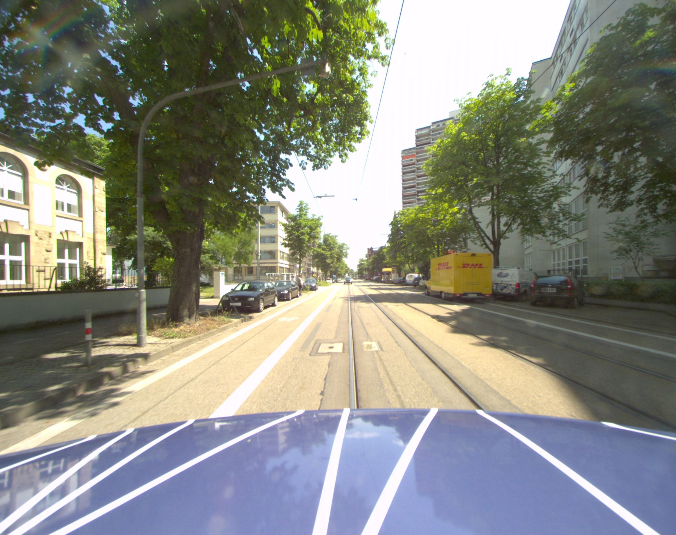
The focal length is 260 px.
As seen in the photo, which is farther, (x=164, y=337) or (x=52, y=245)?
(x=52, y=245)

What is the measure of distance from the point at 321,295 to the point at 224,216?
40.1 ft

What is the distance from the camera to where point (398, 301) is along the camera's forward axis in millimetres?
16613

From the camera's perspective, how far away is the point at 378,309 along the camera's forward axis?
42.4ft

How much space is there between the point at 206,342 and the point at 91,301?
17.7 feet

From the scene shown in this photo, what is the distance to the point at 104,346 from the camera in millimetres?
6111

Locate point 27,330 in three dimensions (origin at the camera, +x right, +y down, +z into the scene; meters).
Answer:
(-8.50, 1.75, 7.37)

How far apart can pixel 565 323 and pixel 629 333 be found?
1.63 metres

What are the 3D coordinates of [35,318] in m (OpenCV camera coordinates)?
(-8.50, 1.45, 7.57)

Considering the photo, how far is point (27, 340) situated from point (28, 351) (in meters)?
1.29

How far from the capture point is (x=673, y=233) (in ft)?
54.2

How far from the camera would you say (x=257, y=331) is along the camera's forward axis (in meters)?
8.47

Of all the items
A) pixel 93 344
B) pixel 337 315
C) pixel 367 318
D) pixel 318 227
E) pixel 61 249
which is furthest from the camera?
pixel 318 227

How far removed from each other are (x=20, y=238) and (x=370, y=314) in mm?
16455

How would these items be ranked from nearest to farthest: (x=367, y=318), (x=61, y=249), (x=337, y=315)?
(x=367, y=318)
(x=337, y=315)
(x=61, y=249)

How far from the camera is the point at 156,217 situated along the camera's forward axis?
748cm

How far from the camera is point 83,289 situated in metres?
10.6

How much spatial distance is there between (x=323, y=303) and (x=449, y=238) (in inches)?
848

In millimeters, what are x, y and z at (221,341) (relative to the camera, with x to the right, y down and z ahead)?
(-3248, 2075, 7320)

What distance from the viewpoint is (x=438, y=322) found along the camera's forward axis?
909 centimetres

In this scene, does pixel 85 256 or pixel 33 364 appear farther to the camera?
pixel 85 256

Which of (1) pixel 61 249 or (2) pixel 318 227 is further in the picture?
(2) pixel 318 227

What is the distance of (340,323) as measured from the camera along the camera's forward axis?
917 cm
